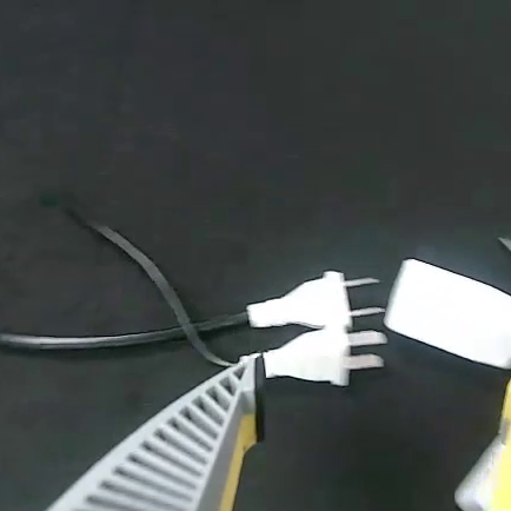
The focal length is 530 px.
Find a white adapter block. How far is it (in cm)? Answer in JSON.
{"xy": [456, 313], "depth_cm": 20.9}
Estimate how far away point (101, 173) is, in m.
0.25
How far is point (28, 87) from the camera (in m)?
0.27
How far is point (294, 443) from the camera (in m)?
0.20
